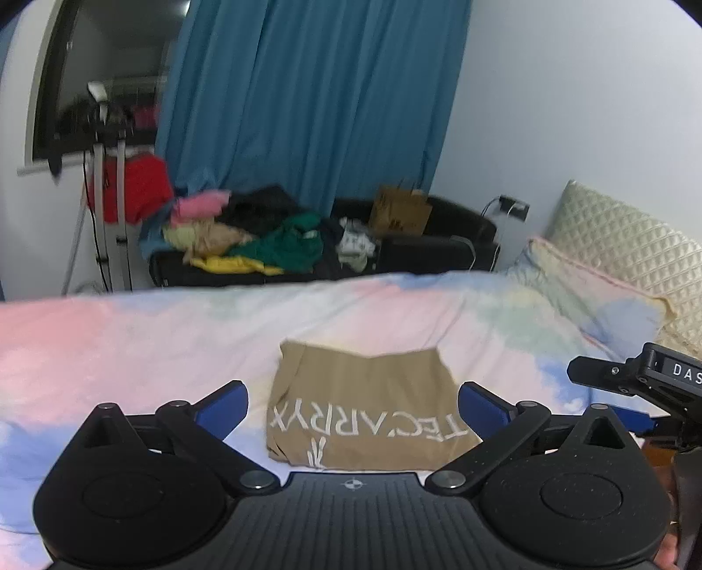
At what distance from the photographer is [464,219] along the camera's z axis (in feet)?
5.241

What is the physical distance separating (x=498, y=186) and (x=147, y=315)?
163.2 centimetres

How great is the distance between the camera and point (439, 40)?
141.4 cm

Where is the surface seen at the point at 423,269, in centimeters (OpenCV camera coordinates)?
(28.2, -14.9, 130.0)

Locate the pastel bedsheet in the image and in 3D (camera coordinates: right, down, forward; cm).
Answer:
(132, 342), at (-37.4, 6.2, 45.7)

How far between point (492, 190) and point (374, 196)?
681 mm

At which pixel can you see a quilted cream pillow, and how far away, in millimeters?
[623, 246], 899 millimeters

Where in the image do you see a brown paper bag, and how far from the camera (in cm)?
[369, 402], 42.5 cm

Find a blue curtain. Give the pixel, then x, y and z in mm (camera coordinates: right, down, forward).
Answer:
[307,97], at (-230, -1047, 1380)

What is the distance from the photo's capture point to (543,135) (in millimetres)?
1195

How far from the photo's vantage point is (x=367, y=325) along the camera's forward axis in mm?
649

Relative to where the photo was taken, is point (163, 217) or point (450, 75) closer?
point (163, 217)

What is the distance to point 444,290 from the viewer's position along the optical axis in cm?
83.3

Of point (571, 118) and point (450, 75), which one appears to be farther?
point (450, 75)

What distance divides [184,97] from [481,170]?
155.0cm

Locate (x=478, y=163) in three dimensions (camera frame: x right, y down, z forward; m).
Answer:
(0.691, -0.789, 1.590)

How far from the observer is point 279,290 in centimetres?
69.2

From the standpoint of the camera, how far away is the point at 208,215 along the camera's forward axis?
1251 millimetres

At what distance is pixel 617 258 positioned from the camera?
3.033 feet

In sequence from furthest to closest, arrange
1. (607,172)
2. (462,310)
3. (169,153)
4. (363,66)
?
(363,66) > (169,153) > (607,172) > (462,310)

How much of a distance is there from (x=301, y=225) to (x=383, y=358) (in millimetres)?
915
